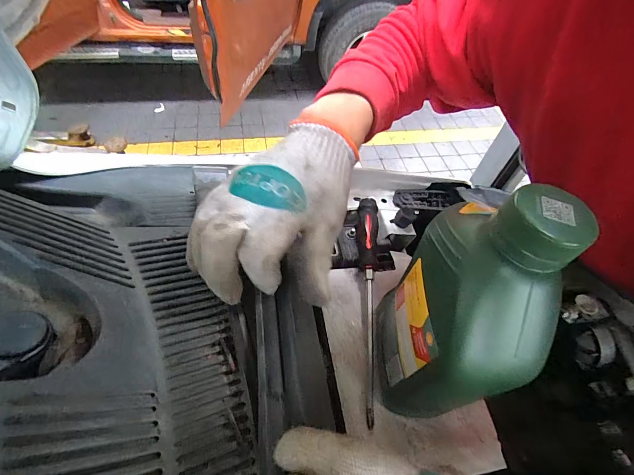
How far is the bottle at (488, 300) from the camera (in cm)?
22.1
